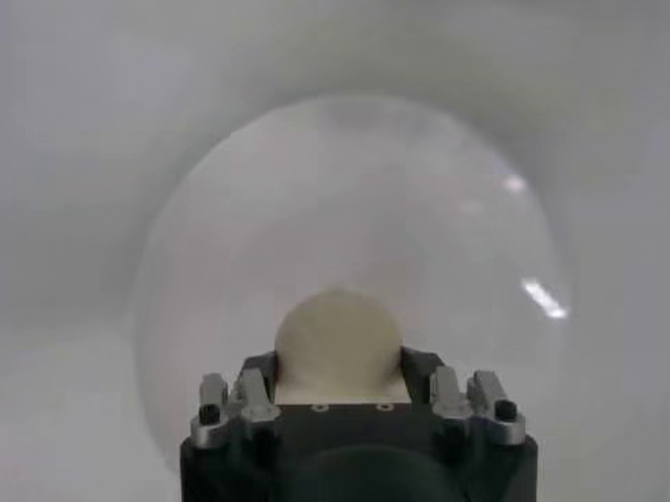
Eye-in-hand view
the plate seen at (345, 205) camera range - 12 inches.
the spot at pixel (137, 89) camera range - 11 inches.
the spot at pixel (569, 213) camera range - 15 inches.
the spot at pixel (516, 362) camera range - 14 inches.
